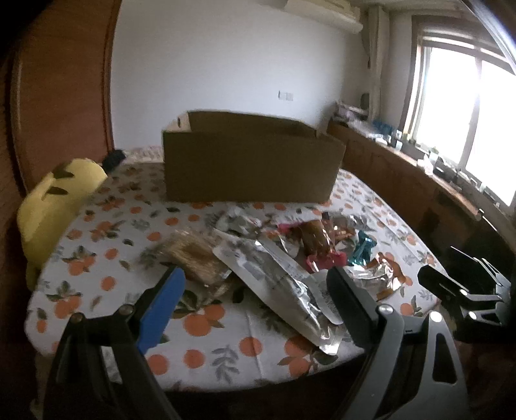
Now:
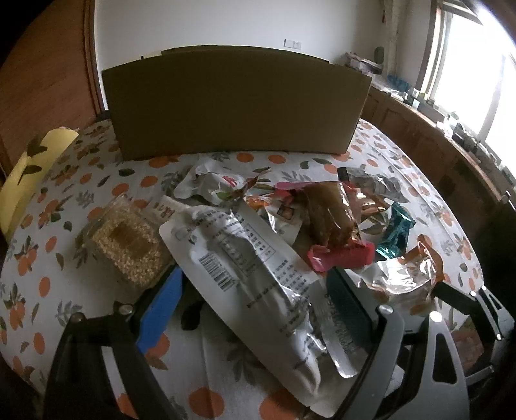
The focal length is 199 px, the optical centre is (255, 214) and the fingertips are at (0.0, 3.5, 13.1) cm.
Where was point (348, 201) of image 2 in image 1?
[327, 231]
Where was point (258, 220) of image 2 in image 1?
[272, 244]
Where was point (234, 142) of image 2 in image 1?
[251, 195]
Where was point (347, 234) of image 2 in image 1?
[327, 250]
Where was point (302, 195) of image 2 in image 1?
[298, 230]
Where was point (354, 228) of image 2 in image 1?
[331, 245]
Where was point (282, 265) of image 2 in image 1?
[288, 267]
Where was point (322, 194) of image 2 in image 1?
[311, 228]
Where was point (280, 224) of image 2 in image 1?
[288, 245]
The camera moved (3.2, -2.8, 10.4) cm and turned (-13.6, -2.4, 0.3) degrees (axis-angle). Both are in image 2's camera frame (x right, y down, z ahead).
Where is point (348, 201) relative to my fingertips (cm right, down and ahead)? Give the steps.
In image 1: (327, 231)
Lens distortion: too large to triangulate
Depth ≈ 15.1 cm
Right of the camera ≈ 7.6 cm
Down from the camera ≈ -1.1 cm
Offset = (right, down, depth) - fingertips = (7.6, -1.1, 15.1) - (0.0, 3.5, 13.1) = (7.6, -4.6, 2.0) cm
Between the fingers? no
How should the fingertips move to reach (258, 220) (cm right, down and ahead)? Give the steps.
In image 1: (272, 244)
Lens distortion: too large to triangulate
Depth ≈ 13.8 cm
Right of the camera = (x - centre x) * depth / focal length = (258 - 255) * 13.8 / 199 = 0.2 cm
Down from the camera = (y - centre y) * depth / focal length = (220 - 214) * 13.8 / 199 = 0.4 cm
Offset = (right, down, depth) - fingertips = (0.2, 0.4, 13.8) - (0.0, 3.5, 13.1) = (0.2, -3.1, 0.7) cm
Between the fingers? no
